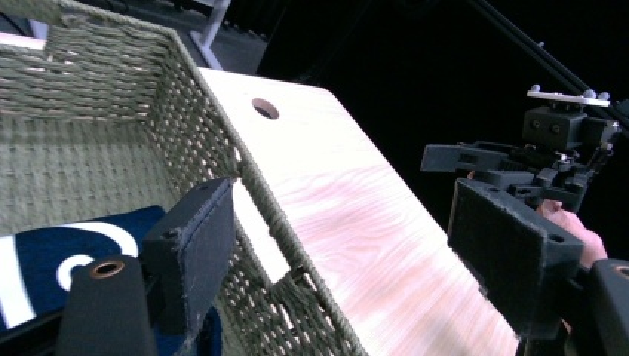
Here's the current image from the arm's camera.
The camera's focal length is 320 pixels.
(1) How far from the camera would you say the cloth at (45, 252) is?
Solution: It's 0.174 metres away.
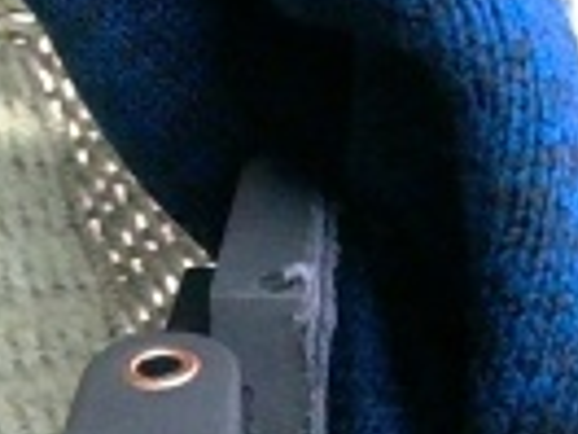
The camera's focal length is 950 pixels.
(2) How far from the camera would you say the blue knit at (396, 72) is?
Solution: It's 0.085 metres away.
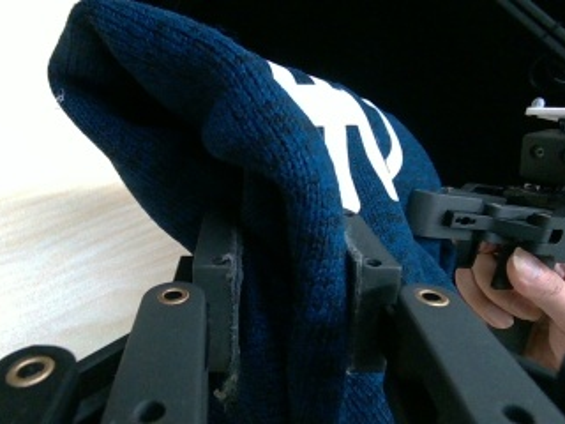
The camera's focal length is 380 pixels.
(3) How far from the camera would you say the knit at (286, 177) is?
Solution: It's 0.079 metres away.
